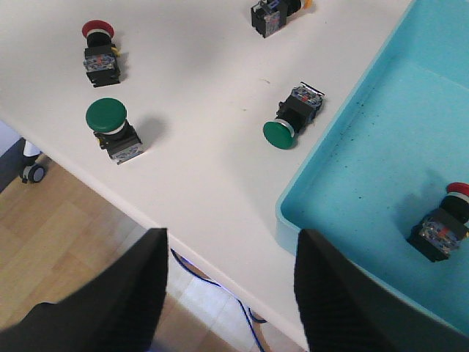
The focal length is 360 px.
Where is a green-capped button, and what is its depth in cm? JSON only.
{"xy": [106, 114], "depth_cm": 34.3}
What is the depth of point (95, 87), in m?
0.450
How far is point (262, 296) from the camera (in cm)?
35.0
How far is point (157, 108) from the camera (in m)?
0.438
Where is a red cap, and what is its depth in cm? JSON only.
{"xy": [97, 23], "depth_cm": 44.8}
